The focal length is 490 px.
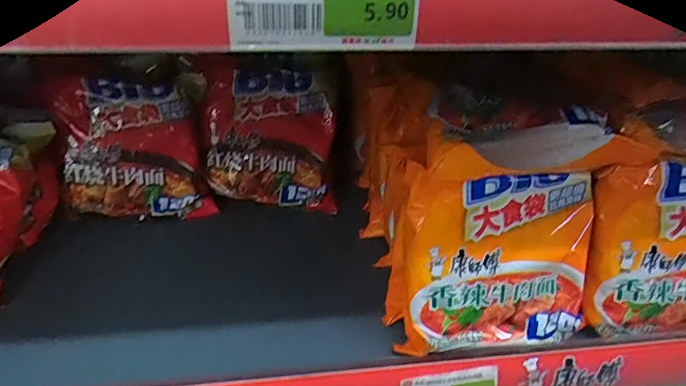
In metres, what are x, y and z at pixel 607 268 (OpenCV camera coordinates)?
(0.207, 0.059, 0.383)

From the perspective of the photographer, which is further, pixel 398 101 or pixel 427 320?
pixel 398 101

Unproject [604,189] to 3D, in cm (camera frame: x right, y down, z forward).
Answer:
(20.1, -0.3, 37.8)

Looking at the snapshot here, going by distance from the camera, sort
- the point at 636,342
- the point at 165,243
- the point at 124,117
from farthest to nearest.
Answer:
the point at 165,243 > the point at 124,117 > the point at 636,342

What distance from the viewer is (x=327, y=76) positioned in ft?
2.075

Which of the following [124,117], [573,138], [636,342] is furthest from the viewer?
[124,117]

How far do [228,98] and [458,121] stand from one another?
24.8 centimetres

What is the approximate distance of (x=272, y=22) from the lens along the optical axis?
0.207 m

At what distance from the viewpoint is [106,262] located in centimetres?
58.3

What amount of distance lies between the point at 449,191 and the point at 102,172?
1.111 feet

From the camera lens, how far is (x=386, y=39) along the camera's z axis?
0.217 m

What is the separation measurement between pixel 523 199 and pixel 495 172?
0.123 ft

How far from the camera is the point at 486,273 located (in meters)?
0.366

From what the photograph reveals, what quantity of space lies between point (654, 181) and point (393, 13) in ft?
0.901

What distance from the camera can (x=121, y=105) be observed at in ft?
1.535

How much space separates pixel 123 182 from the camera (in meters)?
0.486

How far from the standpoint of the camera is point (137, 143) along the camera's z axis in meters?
0.480

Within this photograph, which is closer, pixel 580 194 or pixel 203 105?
pixel 580 194

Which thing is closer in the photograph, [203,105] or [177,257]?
[203,105]

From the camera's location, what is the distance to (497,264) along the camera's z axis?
36.3cm

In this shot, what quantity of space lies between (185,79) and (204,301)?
273 millimetres

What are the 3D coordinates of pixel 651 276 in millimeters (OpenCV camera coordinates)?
(239, 65, 381)
